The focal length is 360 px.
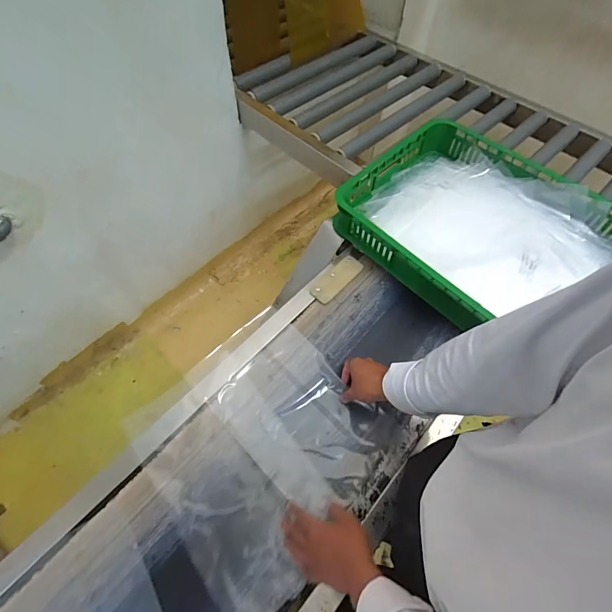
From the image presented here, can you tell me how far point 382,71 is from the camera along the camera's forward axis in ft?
3.920

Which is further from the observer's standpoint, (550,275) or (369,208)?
(369,208)

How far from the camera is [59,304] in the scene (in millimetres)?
1123

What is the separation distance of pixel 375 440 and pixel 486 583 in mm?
356

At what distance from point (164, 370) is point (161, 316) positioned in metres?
0.220

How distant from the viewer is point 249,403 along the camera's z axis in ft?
2.147

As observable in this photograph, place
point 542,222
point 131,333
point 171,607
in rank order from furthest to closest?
point 131,333 > point 542,222 > point 171,607

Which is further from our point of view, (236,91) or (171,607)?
(236,91)

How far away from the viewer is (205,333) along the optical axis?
1497mm

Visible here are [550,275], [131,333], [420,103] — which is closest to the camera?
[550,275]

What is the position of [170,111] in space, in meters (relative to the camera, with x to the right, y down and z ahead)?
(-0.457, -0.655, 1.198)

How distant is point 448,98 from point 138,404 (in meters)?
1.499

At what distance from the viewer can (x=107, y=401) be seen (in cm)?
131.0

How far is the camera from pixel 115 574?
52.8cm

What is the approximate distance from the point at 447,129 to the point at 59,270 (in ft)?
3.799

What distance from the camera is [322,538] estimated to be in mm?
474

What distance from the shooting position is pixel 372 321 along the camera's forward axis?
758 mm

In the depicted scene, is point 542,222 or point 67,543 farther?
point 542,222

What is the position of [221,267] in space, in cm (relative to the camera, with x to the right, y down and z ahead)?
(-39.0, -17.9, 163.4)

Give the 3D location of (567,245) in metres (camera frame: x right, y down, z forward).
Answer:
(0.549, -0.128, 0.748)

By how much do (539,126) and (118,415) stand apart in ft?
5.470

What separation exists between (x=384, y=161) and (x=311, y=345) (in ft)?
1.520

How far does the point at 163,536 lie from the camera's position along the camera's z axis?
1.819 ft
